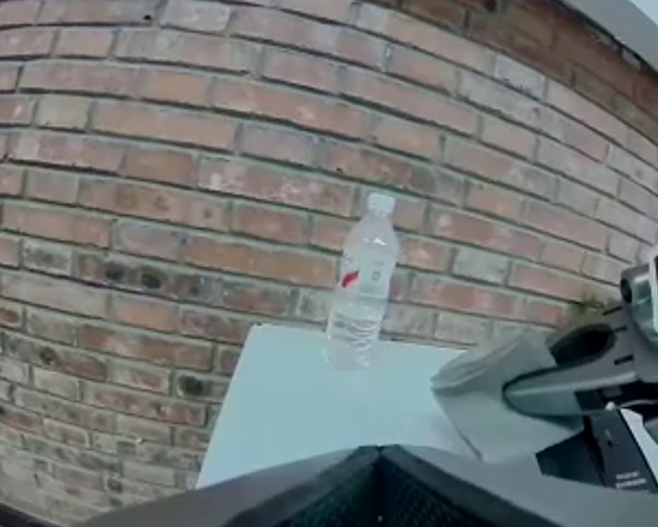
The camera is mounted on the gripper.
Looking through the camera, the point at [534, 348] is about 20.8 cm away.
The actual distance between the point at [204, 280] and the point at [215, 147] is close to 20.3 cm.
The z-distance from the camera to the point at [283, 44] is 45.9 cm.
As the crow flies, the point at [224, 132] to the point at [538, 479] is 52.7 cm.
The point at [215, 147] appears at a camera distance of 47.9 cm.
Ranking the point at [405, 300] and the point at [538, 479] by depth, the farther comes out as the point at [405, 300].
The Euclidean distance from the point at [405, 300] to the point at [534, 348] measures 33.5 cm.
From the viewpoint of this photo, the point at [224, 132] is 47.6 cm away.
